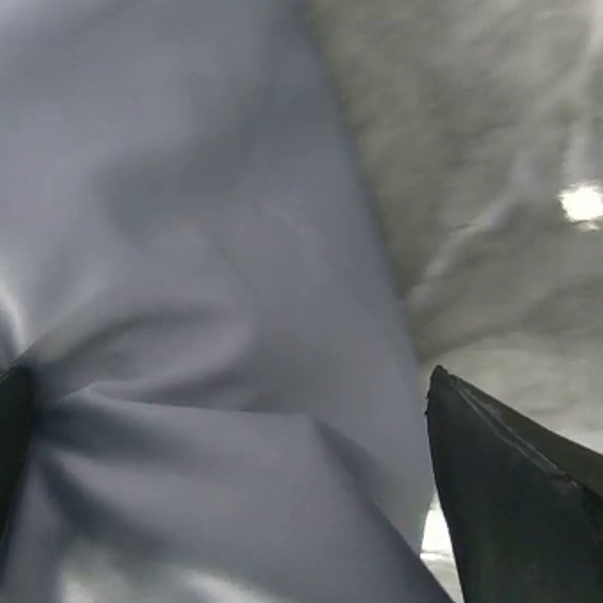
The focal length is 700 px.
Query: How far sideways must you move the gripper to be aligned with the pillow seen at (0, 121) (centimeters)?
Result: 5.6 left
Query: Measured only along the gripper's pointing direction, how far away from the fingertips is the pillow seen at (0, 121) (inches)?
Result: 2.4
